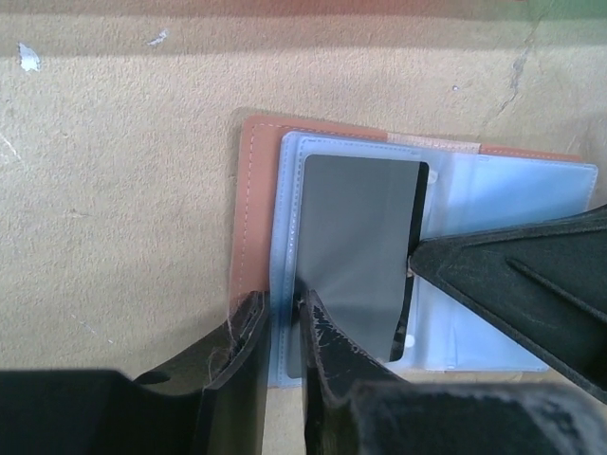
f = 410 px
Who is nearer to the camera, the counter at column 70, row 209 or the gray card at column 355, row 237?
A: the gray card B: the counter
B: the counter
From the camera, how far is the spot at column 448, row 136?
A: 6.8in B: 0.9in C: 1.8in D: 3.5in
A: 6.8in
Could you work out the distance between the gray card at column 355, row 237 and the spot at column 385, row 250?
0.6in
Order the spot at column 597, row 248 and the spot at column 207, row 373 by distance to the camera: which is closest?
A: the spot at column 207, row 373 B: the spot at column 597, row 248
A: the spot at column 207, row 373
From this vantage point, how far off is the spot at column 339, row 359?
A: 9.0in B: 5.4in C: 3.2in
C: 3.2in
